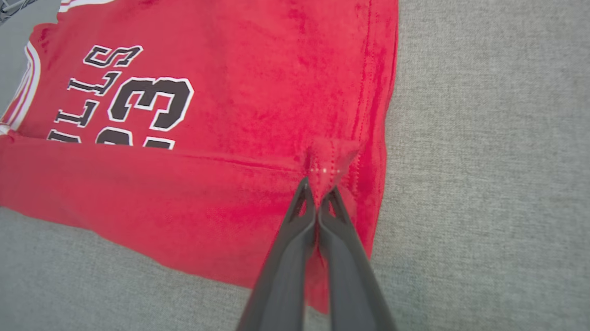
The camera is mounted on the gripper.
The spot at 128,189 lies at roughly 7.1 in from the camera.
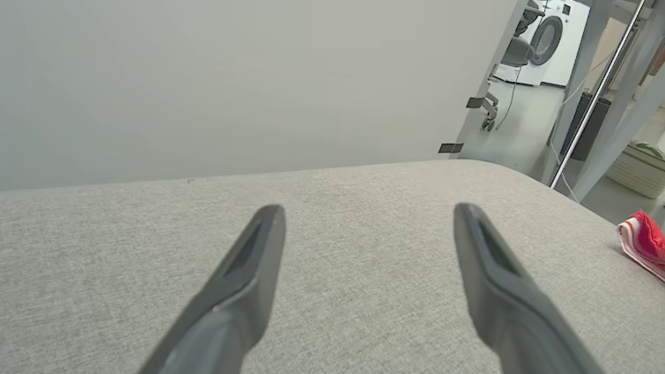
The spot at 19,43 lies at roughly 15.7 in from the camera.
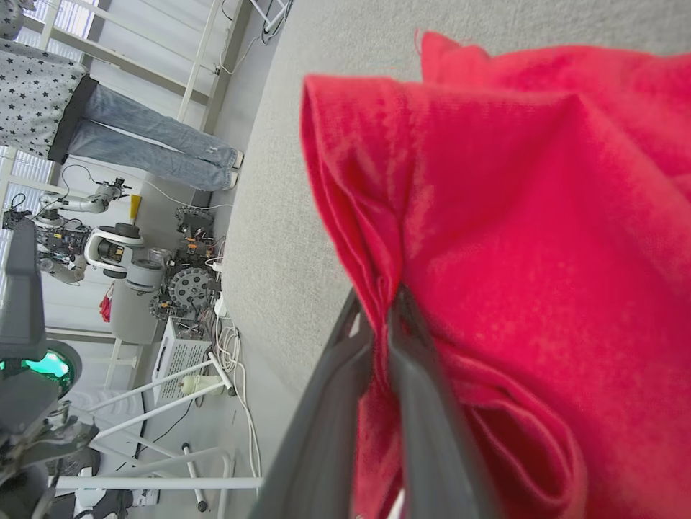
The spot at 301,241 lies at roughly 11.4 in from the camera.
